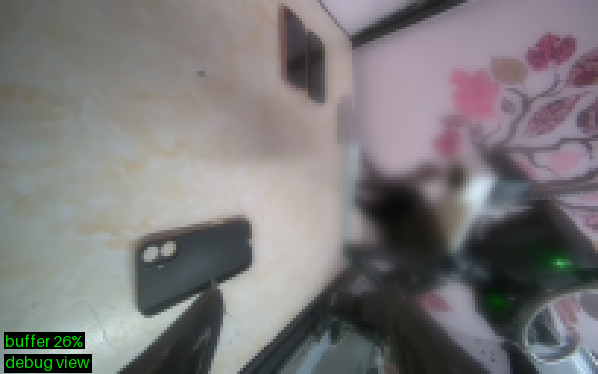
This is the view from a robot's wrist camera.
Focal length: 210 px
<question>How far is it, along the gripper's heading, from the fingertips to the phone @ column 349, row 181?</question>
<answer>0.071 m.</answer>
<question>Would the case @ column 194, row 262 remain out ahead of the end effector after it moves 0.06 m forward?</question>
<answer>Yes.</answer>
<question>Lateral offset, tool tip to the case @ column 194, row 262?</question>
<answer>Left by 0.136 m.</answer>
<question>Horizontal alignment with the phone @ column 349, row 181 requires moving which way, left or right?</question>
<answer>Right.</answer>
